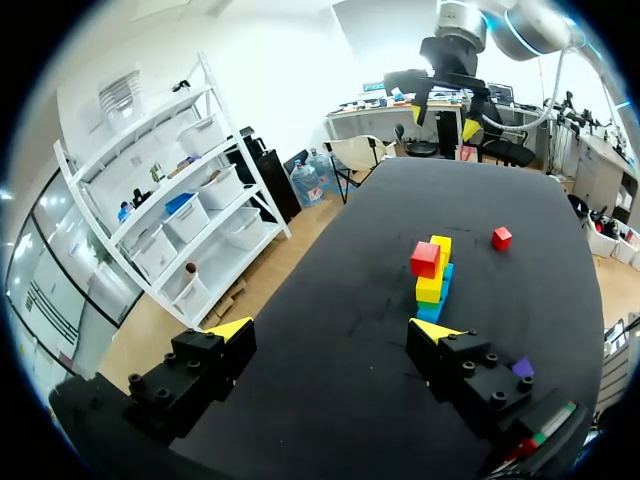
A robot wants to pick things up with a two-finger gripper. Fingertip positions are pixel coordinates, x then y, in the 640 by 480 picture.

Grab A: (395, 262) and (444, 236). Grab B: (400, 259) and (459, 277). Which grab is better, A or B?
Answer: B

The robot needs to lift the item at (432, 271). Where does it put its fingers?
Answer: [[406, 276], [457, 247]]

